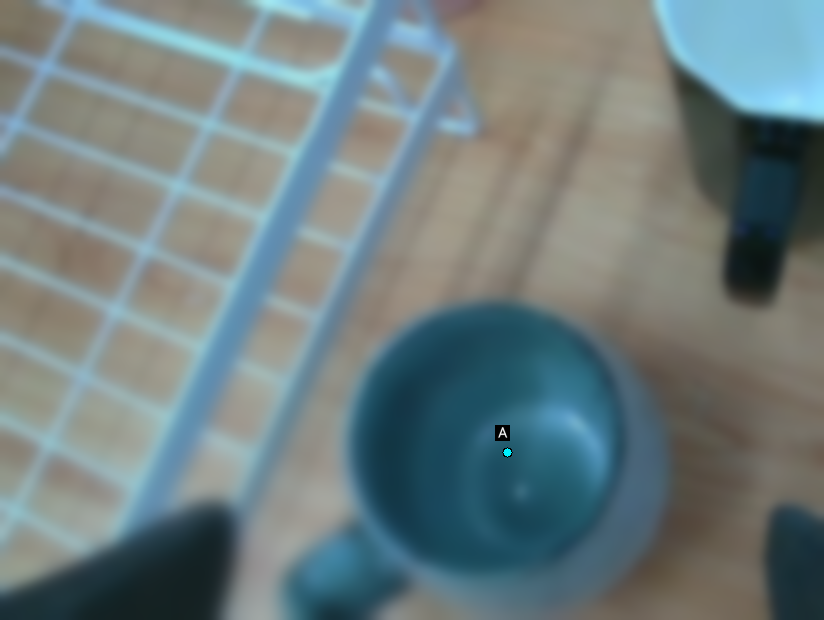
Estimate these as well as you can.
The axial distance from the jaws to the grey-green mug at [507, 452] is 11.9 centimeters.
